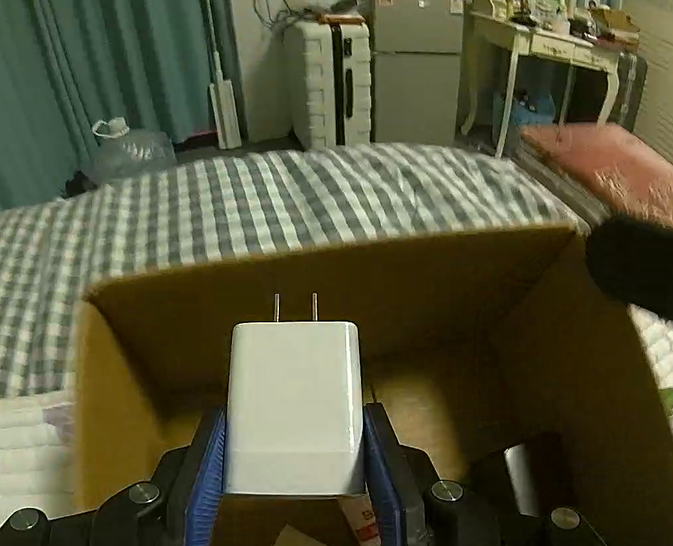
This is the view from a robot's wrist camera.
I want to know how far the spot at pixel (296, 267) is from the camera. Report lengths in cm. roughly 14.6 cm
Which has the larger distance to the camera, the spot at pixel (352, 419) or the spot at pixel (461, 248)? the spot at pixel (461, 248)
Let me know how far beyond the spot at pixel (626, 318) the spot at pixel (276, 206) sits along the viewing direction. Report lengths in cm. roughly 16.9 cm
Pick the farther one: the spot at pixel (162, 408) or the spot at pixel (271, 220). the spot at pixel (271, 220)
distance the spot at pixel (461, 248) and the spot at pixel (626, 318)
Report lengths in cm. roughly 8.1 cm
